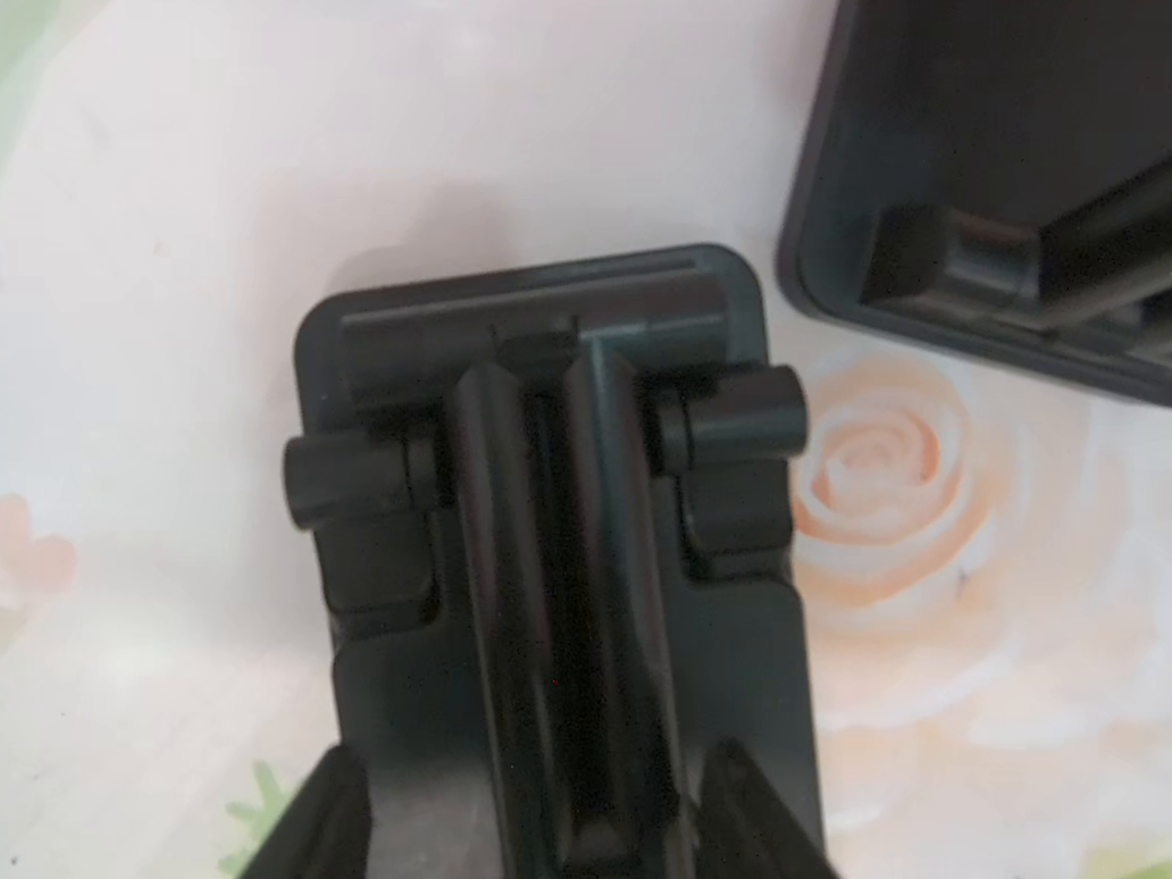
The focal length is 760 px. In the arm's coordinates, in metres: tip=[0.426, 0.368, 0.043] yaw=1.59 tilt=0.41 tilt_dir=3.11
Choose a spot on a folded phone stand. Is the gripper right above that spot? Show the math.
Folded phone stand: pixel (560, 626)
Going straight down, the gripper lands at: (538, 769)
Gap right in the image: about 0.002 m
Gap up in the image: about 0.019 m
Image right, in the arm's axes = (cos(yaw), sin(yaw)) = (cos(1.59), sin(1.59)) = (-0.019, 1.000)
Image up, in the arm's axes = (-sin(yaw), cos(yaw)) = (-1.000, -0.019)
Move = gap right * image right + gap up * image up = 0.002 * (-0.019, 1.000) + 0.019 * (-1.000, -0.019) = (-0.019, 0.002) m
New position = tip + move = (0.426, 0.368) + (-0.019, 0.002) = (0.407, 0.370) m
Distance to move = sqrt((-0.019)^2 + 0.002^2) = 0.019 m
Lined up (within 0.02 m)? 0.019 < 0.02, so yes
